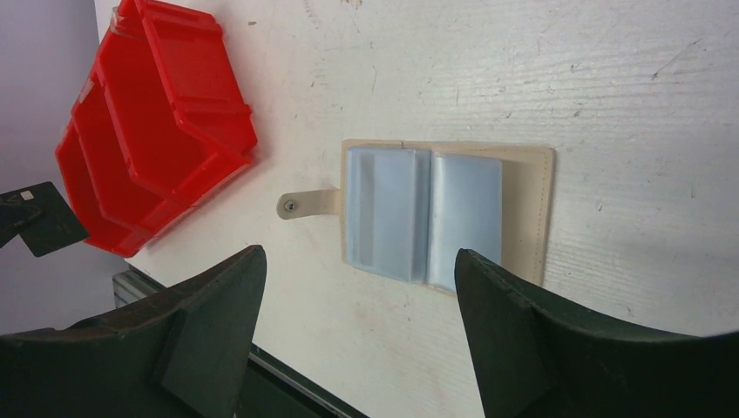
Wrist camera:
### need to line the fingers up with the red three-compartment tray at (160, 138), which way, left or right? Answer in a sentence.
The red three-compartment tray at (160, 138) lies to the gripper's left.

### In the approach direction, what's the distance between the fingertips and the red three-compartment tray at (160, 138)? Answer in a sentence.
The forward offset of the red three-compartment tray at (160, 138) from the gripper's fingertips along the gripper's pointing direction is 0.240 m.

